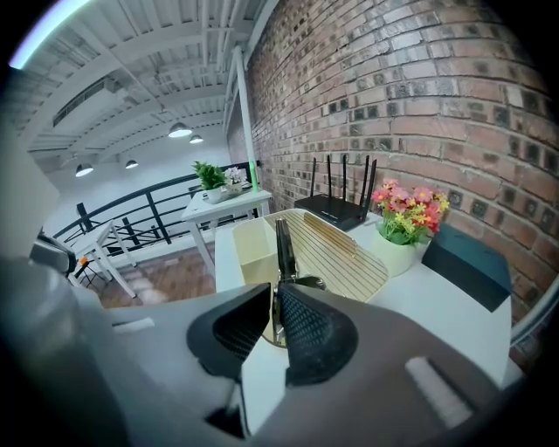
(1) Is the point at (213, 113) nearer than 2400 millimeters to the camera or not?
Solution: No
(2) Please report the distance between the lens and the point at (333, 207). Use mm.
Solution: 460
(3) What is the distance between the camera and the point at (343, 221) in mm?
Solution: 368
